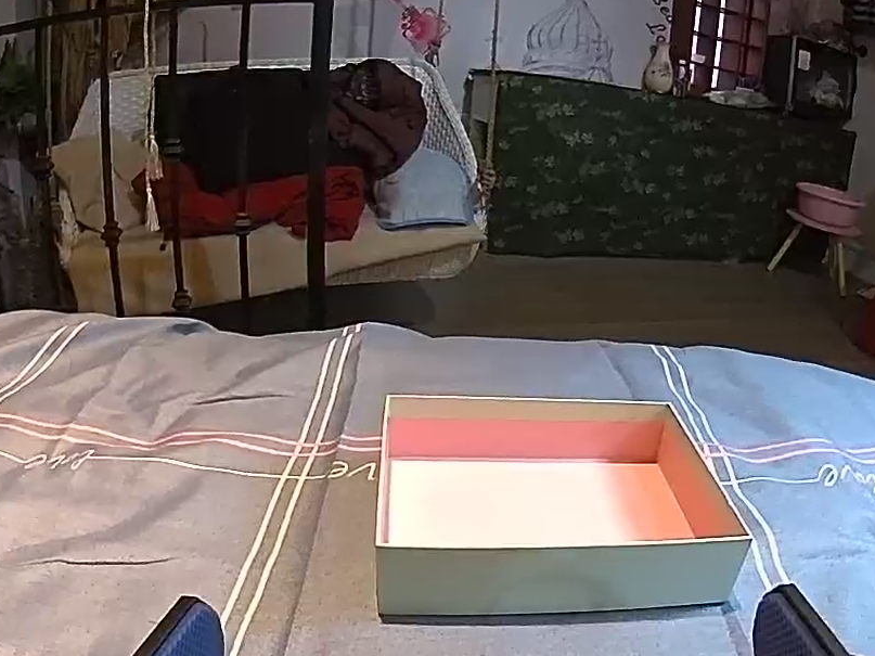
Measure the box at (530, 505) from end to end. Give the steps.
True span ≈ 21.4 cm
Opposite edges: (377, 505), (730, 505)
Span in the image = 730 - 377 = 353 px
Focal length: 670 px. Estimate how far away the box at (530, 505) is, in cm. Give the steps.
Distance = focal length * true span / span in the image = 670 * 21.4 / 353 = 40.6 cm
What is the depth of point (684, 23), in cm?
270.9
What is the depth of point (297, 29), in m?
2.291
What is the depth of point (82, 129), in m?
1.493
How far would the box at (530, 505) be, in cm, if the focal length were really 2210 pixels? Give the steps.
Distance = focal length * true span / span in the image = 2210 * 21.4 / 353 = 134.0 cm
